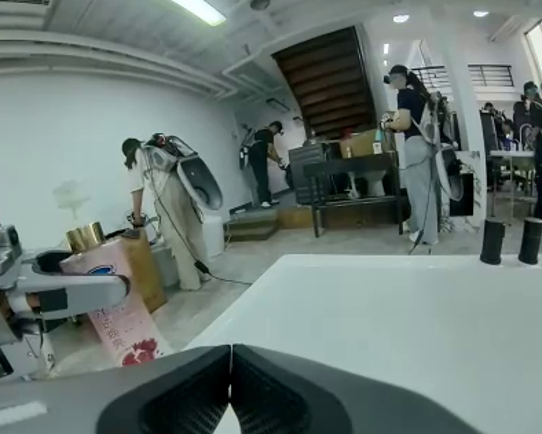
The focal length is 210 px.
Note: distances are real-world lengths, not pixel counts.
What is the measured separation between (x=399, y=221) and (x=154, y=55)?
313.6cm

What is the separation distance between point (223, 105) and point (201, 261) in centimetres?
322.8

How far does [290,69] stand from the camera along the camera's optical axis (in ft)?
9.832

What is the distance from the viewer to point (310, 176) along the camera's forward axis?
2255 millimetres

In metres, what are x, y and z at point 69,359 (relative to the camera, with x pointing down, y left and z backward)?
(0.891, 1.256, -0.757)

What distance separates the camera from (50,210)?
1.217 m

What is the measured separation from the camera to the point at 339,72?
9.985ft

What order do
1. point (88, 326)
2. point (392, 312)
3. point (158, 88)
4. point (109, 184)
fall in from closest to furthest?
1. point (392, 312)
2. point (88, 326)
3. point (109, 184)
4. point (158, 88)

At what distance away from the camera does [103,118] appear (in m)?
1.727

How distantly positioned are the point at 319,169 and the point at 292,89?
79.04 inches

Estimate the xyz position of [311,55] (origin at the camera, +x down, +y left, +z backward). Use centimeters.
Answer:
(-239.0, -67.0, -277.1)

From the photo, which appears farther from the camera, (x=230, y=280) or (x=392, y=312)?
(x=230, y=280)

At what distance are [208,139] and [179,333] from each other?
2.983 meters

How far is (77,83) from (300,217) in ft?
10.111

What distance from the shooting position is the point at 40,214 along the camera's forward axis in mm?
1135

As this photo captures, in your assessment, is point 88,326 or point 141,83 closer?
point 88,326

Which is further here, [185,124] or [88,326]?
[185,124]

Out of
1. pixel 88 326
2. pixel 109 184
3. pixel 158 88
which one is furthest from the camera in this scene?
pixel 158 88

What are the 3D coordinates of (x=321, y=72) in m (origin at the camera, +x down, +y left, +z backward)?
(-2.249, -0.834, -2.986)

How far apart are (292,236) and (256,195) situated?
1805mm

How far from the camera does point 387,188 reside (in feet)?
8.303

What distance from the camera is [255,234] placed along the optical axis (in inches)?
105.29

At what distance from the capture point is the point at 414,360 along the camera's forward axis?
0.223m
